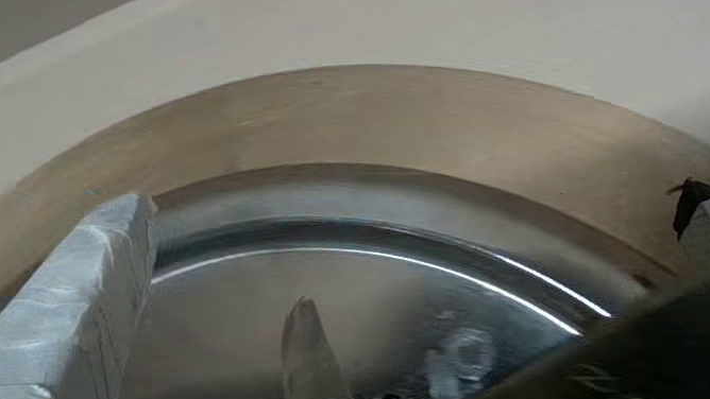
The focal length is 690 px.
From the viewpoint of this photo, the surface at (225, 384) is 14.8 centimetres away.
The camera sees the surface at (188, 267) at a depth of 15.8 centimetres.
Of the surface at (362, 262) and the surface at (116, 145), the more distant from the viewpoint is the surface at (116, 145).
